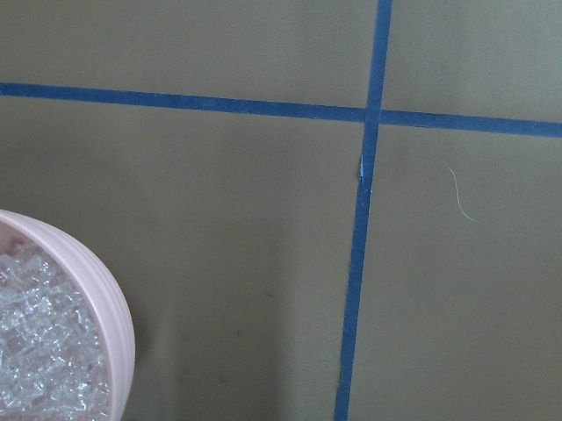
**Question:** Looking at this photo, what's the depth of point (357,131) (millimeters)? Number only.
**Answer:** 296

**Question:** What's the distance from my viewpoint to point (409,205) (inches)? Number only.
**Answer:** 11.6

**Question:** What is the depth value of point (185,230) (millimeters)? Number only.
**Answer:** 310

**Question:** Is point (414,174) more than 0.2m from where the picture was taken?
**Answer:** yes

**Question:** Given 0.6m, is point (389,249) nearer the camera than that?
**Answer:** yes

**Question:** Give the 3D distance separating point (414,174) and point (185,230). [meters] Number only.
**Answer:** 0.175

